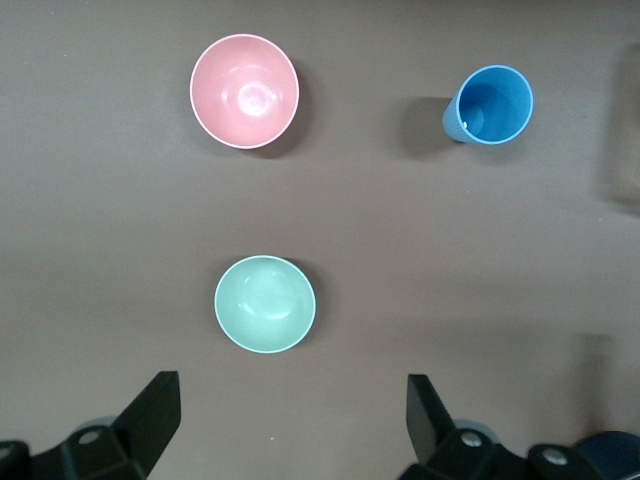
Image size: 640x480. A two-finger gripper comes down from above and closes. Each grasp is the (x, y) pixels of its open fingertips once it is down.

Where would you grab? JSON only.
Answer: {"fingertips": [[212, 314], [262, 308]]}

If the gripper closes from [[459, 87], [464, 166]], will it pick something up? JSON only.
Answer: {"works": false, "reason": "finger_hits_object"}

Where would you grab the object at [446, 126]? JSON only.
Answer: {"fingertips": [[460, 73], [465, 152]]}

